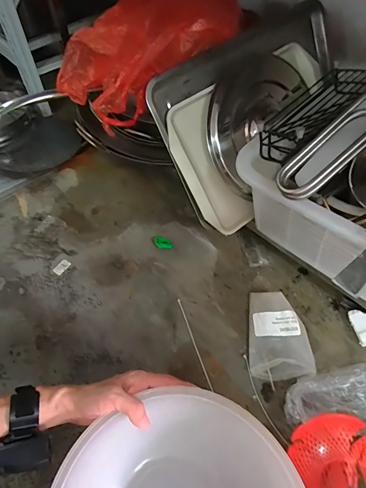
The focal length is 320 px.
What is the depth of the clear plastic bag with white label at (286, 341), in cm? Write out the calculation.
Opposite edges: (278, 291), (278, 381)
Real size ≈ 17.8 cm
Apparent size = 381 - 291 = 90 px
Depth = focal length · real size / apparent size = 320 · 17.8 / 90 = 63.3 cm
